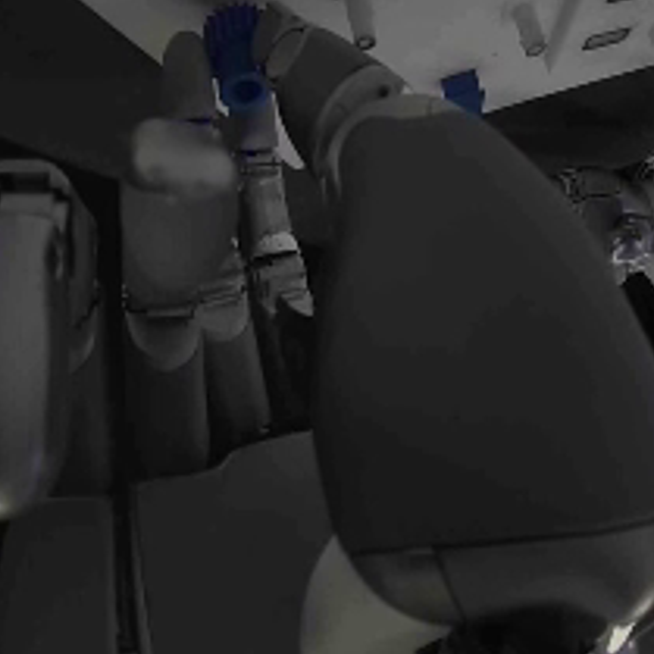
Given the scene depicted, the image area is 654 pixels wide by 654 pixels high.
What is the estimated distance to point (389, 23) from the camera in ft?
0.446

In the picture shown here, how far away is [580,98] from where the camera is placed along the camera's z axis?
0.243 meters

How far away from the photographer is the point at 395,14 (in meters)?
0.130

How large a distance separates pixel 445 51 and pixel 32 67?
174 millimetres

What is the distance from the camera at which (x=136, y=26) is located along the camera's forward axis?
109 millimetres

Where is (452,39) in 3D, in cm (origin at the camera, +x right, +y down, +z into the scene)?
(5.3, -9.4, 15.1)

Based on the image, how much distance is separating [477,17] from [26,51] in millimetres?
176

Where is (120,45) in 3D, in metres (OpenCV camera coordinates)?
(-0.078, -0.078, 0.127)

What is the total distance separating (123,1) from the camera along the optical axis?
98 mm

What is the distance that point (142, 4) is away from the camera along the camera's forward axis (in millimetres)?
101

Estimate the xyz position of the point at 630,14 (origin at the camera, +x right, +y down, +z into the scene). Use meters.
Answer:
(0.135, -0.101, 0.130)

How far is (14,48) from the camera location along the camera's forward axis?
0.366ft

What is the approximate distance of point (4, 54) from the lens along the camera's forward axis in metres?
0.113

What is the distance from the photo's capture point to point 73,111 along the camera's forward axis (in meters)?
0.162
